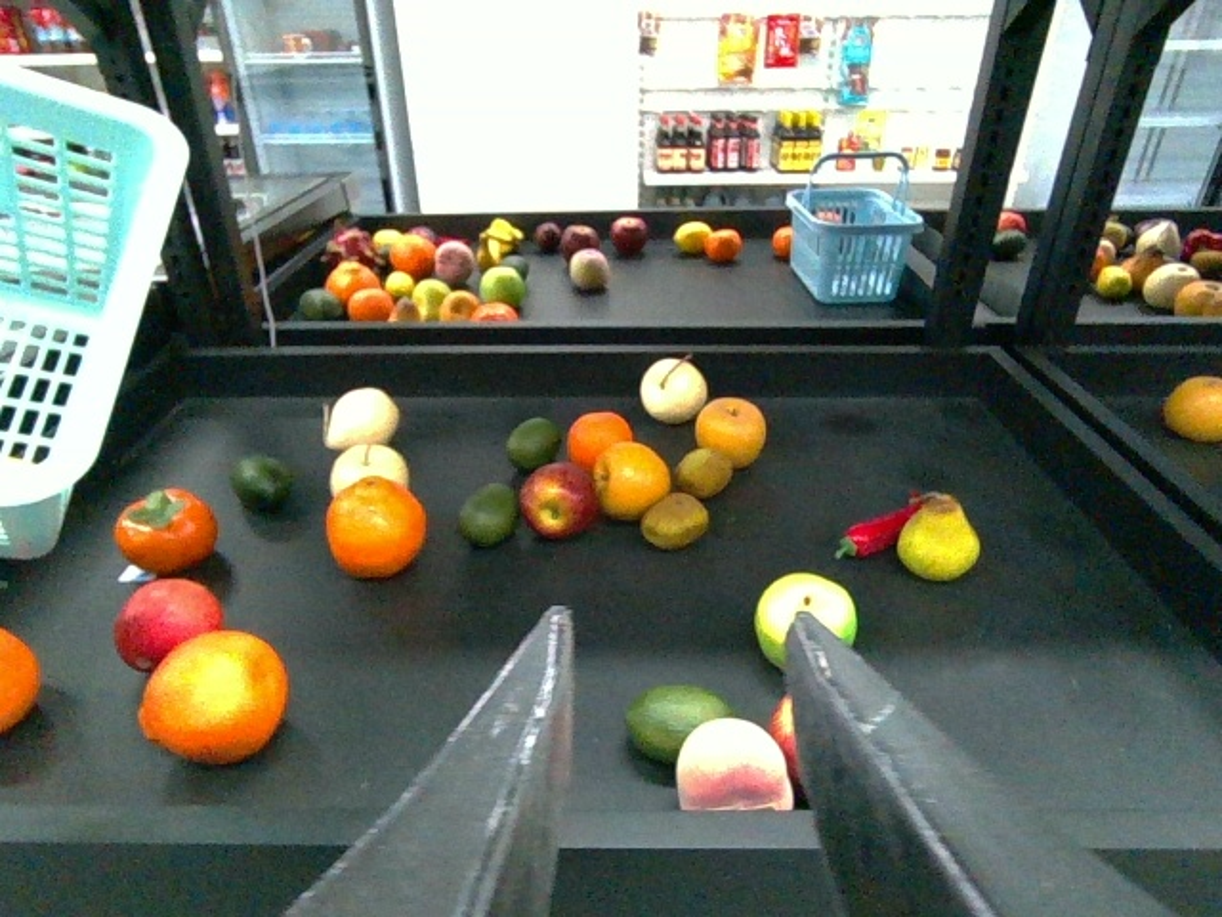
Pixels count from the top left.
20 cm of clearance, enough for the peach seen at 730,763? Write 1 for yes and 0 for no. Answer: 1
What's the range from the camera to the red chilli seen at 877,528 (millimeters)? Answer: 793 mm
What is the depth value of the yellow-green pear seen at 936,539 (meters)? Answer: 0.738 m
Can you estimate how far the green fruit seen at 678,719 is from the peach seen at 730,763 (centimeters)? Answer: 6.8 cm
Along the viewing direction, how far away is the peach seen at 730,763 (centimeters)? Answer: 49.8 cm
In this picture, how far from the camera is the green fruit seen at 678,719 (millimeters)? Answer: 558 mm
